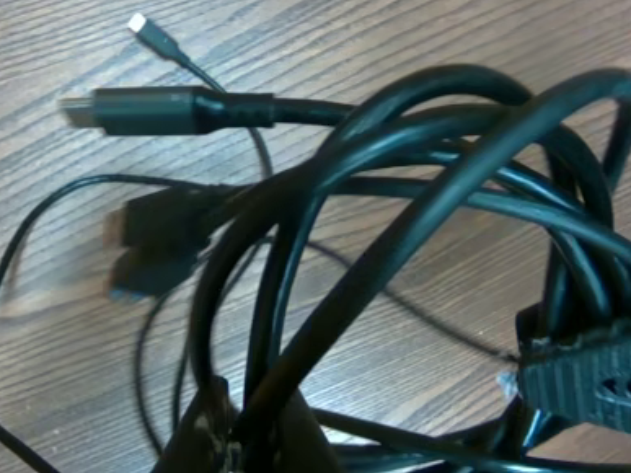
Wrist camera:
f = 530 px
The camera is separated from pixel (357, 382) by 36.3 cm.
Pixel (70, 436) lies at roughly 31.2 cm from the camera.
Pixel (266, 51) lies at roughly 33.2 cm from the camera.
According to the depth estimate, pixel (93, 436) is 31.6 cm from the camera.
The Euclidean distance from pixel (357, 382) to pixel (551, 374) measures 25.1 cm.
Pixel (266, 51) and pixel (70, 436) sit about 26.8 cm from each other.
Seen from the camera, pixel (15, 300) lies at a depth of 29.8 cm.
